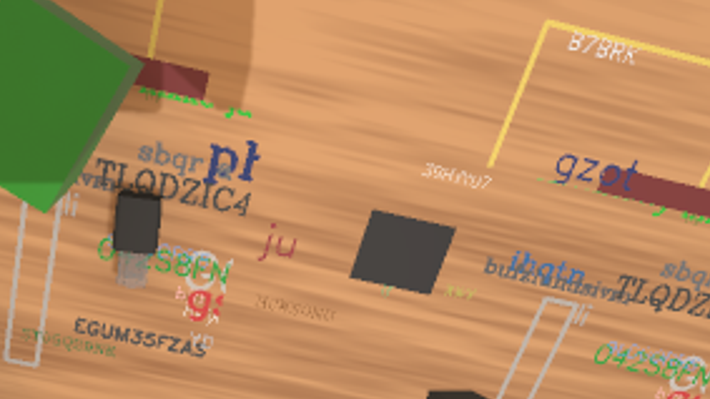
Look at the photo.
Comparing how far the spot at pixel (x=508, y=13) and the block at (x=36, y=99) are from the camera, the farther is the spot at pixel (x=508, y=13).
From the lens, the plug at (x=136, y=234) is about 22 cm away.
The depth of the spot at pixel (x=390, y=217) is 25 cm.
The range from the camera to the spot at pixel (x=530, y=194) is 27 cm.
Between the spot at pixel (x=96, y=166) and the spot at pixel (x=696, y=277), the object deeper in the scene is the spot at pixel (x=696, y=277).
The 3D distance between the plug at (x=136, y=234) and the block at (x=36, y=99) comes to 7 cm.
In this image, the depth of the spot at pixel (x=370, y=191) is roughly 25 cm.
